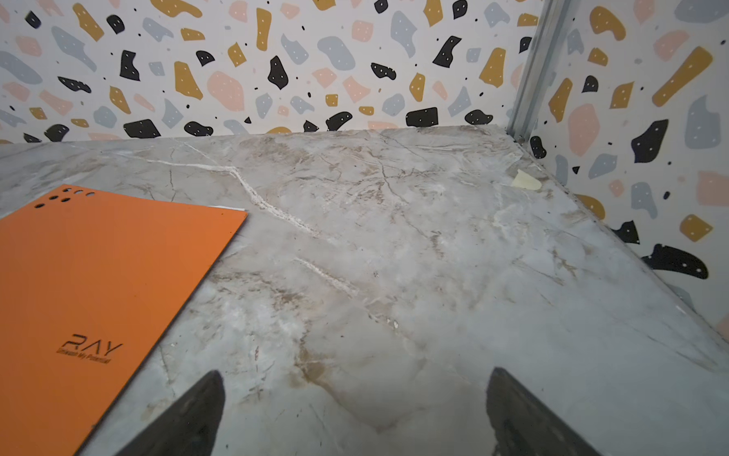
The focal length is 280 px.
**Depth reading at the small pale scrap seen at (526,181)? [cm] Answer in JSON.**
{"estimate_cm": 34.2}

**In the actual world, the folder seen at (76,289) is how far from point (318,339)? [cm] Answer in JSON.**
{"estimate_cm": 21.2}

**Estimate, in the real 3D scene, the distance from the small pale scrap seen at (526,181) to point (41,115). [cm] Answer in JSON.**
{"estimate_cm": 77.1}

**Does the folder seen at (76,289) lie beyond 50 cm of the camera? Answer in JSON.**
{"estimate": false}

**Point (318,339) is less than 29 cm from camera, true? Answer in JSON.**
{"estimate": true}

